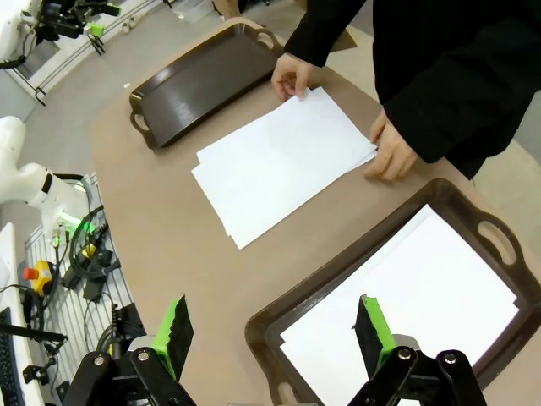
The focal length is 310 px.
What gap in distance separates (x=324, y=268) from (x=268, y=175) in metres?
0.204

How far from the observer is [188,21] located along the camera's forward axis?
109.02 inches

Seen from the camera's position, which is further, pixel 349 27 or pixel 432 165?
pixel 349 27

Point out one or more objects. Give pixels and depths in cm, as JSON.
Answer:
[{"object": "red button", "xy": [28, 274], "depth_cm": 68.2}]

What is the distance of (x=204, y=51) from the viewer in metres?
0.773

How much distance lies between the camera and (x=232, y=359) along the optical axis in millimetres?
425

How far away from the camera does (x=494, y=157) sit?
50.51 inches

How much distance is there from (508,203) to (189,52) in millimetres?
1503

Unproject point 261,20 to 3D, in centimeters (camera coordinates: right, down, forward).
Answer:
(-9.5, -166.9, 231.6)

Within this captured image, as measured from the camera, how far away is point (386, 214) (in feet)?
1.497

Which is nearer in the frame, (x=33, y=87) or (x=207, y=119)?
(x=207, y=119)

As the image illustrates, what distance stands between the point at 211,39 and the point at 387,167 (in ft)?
2.075

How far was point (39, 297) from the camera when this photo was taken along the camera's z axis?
71.6 centimetres

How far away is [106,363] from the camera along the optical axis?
0.084m

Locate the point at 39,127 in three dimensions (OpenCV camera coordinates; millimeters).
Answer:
(-2889, -1046, 2899)

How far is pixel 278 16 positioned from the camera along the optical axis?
7.483ft

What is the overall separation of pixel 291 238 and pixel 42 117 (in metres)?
4.096

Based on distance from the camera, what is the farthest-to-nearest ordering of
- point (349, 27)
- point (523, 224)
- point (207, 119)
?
point (349, 27) > point (523, 224) > point (207, 119)
